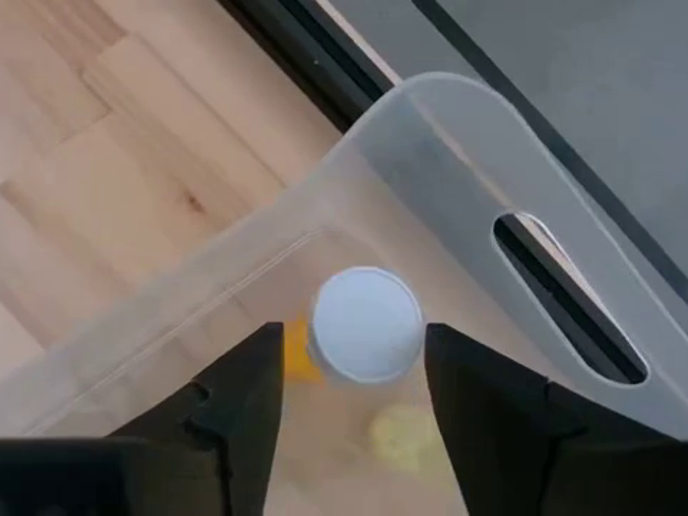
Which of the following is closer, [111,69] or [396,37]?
[111,69]

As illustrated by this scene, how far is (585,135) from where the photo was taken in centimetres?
143.0

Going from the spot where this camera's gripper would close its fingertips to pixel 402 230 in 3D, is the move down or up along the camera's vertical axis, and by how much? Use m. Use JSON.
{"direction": "up", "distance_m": 0.030}

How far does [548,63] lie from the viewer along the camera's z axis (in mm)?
1449

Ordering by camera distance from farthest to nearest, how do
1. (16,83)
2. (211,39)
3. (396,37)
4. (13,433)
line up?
(396,37) → (211,39) → (16,83) → (13,433)

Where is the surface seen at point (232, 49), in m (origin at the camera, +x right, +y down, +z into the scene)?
(-0.045, -0.084, 0.187)

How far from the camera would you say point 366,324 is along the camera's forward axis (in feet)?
0.356

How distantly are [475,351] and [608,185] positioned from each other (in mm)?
1533

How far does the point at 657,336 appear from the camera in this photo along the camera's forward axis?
126mm

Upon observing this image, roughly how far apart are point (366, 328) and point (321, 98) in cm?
11.6

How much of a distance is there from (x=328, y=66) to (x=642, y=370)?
0.146 meters

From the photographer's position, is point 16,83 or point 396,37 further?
point 396,37

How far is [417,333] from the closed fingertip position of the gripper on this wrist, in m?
0.013

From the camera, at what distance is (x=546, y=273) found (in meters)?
0.142

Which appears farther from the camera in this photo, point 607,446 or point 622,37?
point 622,37

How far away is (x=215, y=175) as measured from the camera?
17.2 cm

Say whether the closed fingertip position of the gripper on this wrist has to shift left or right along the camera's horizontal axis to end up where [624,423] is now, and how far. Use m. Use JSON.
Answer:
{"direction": "right", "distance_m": 0.034}

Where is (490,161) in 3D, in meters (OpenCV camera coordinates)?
(0.040, -0.026, 0.130)

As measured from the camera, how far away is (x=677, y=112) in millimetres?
1613

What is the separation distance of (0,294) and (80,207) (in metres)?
0.037

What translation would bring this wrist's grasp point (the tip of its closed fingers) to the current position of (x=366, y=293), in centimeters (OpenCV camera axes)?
(0.1, -1.1, 0.1)

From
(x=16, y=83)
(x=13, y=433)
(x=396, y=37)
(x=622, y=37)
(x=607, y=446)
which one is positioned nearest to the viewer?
(x=607, y=446)

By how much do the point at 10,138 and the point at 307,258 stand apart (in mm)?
109

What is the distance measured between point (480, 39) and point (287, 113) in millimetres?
1385

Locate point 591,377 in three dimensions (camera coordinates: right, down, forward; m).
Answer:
(0.072, 0.035, 0.142)

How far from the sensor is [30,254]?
145mm

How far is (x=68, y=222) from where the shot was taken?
0.151 meters
